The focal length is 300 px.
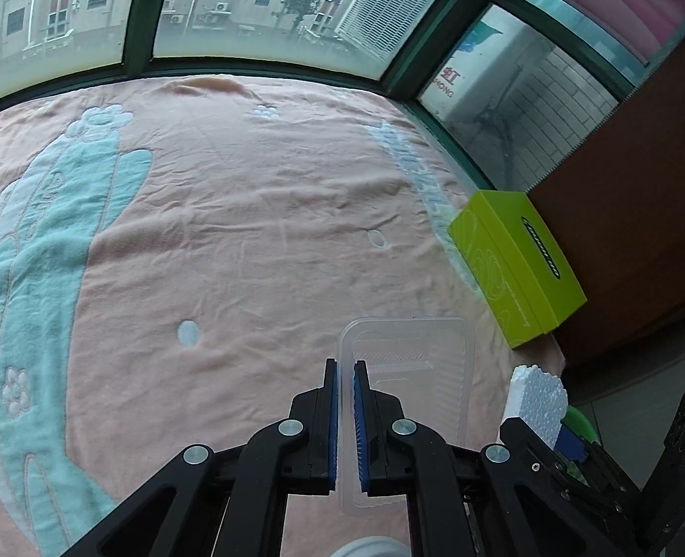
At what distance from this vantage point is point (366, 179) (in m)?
0.402

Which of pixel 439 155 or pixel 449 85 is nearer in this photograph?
pixel 439 155

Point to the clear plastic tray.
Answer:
(411, 352)

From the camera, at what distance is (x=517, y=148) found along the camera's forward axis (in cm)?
96.3

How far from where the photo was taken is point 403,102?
70.1 centimetres

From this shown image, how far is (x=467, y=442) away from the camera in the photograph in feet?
0.848

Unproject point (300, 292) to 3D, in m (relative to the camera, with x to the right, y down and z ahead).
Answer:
(-0.038, 0.013, 0.274)

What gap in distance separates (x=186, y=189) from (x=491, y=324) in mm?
403

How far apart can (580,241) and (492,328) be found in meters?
0.223

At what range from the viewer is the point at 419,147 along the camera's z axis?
22.27 inches

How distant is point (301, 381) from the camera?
0.231m

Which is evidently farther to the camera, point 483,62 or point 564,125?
point 564,125

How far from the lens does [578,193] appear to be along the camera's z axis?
14.20 inches

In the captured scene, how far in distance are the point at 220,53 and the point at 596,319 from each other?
82.3cm

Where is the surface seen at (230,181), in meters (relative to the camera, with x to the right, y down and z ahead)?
(-0.123, -0.108, 0.308)

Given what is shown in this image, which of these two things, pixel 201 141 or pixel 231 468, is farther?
pixel 201 141

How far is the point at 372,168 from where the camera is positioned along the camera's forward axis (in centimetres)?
43.7

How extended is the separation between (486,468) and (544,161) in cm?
123.0
